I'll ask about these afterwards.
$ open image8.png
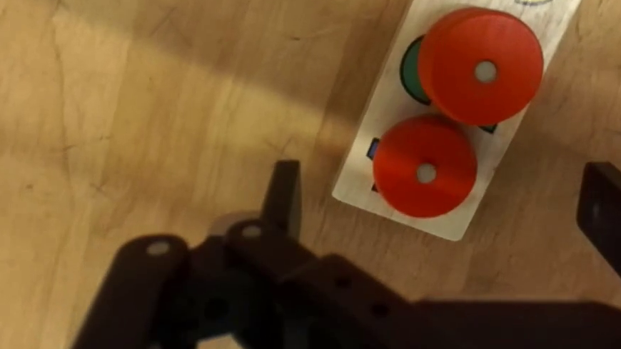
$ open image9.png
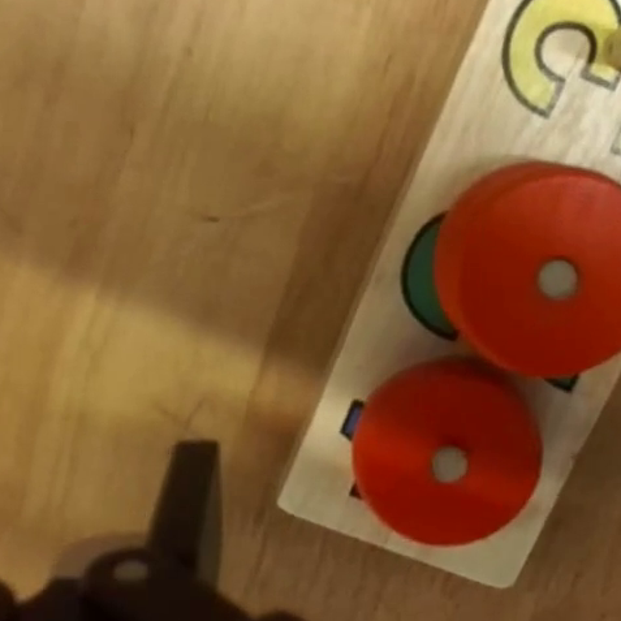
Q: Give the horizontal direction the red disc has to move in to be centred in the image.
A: left
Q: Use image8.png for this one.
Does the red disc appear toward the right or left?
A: right
